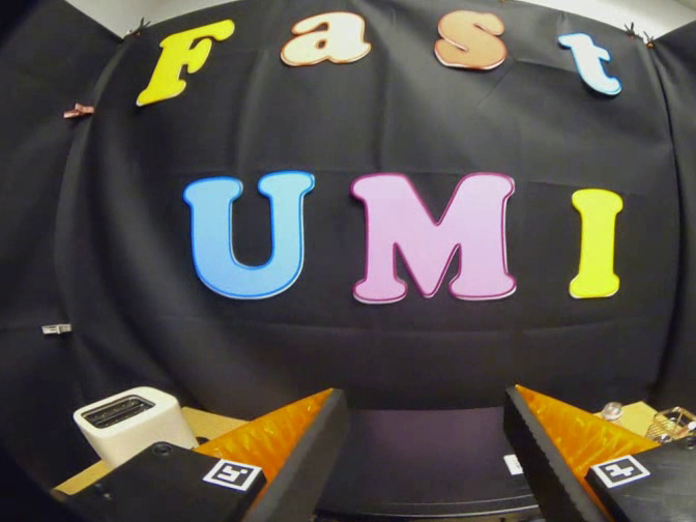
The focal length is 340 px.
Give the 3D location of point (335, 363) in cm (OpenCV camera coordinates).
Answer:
(-3.7, 26.3, 74.1)

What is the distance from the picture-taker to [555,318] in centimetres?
68.0

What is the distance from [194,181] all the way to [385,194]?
476 mm

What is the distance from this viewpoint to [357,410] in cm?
71.7

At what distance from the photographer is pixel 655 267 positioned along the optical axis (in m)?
0.638

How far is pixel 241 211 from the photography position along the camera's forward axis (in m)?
0.754

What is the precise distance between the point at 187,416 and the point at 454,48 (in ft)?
4.143

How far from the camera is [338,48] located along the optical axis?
2.351 ft

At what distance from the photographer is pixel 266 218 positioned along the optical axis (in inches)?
29.45

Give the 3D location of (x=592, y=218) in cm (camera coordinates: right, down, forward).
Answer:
(58.3, -12.0, 65.8)

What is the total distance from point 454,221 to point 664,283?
26.08 inches

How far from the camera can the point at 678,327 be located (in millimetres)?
609

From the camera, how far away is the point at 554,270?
0.677m

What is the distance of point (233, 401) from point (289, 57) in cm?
101.2

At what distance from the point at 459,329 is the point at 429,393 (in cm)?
19.0

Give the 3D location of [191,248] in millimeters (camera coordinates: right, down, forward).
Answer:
(-389, -33, 772)

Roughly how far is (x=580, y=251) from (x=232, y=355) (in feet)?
2.910

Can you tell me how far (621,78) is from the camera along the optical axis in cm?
61.5
